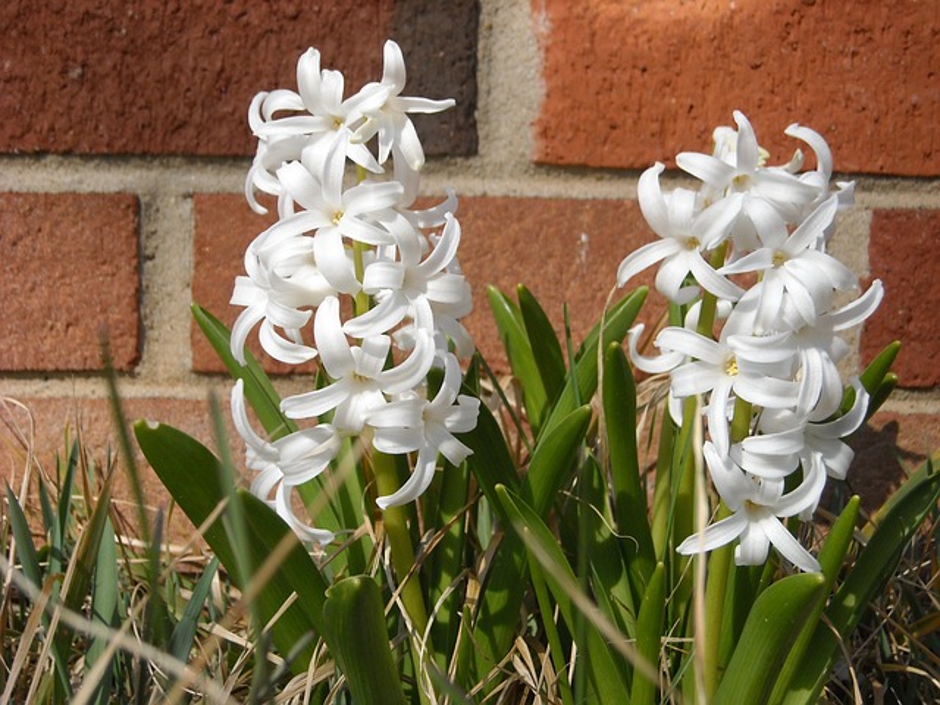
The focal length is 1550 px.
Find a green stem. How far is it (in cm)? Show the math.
Position in the image: (721, 570)
Edge pixels: (707, 696), (739, 397)
Apparent size = sqrt((739 - 707)^2 + (696 - 397)^2) = 301 px
Actual size: about 7.5 cm
Distance = focal length * actual size / apparent size = 1550 * 7.5 / 301 = 38.6 cm
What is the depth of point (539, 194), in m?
0.545
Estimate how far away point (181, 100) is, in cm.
53.6
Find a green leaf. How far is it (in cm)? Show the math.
Position in the image: (626, 469)
Edge pixels: (614, 342), (638, 601)
Apparent size = sqrt((638 - 614)^2 + (601 - 342)^2) = 260 px
Actual size: about 6.8 cm
Distance = focal length * actual size / apparent size = 1550 * 6.8 / 260 = 40.5 cm
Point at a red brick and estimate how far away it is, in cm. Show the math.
Position in the image: (483, 260)
Edge pixels: (197, 269), (651, 238)
Apparent size = sqrt((651 - 197)^2 + (269 - 238)^2) = 455 px
Actual size: about 16.1 cm
Distance = focal length * actual size / apparent size = 1550 * 16.1 / 455 = 54.8 cm
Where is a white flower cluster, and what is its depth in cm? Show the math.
Position in the image: (350, 284)
Edge pixels: (315, 50), (328, 539)
Apparent size = sqrt((328 - 315)^2 + (539 - 50)^2) = 489 px
Actual size: about 12.0 cm
Distance = focal length * actual size / apparent size = 1550 * 12.0 / 489 = 38.0 cm
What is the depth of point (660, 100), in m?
0.538
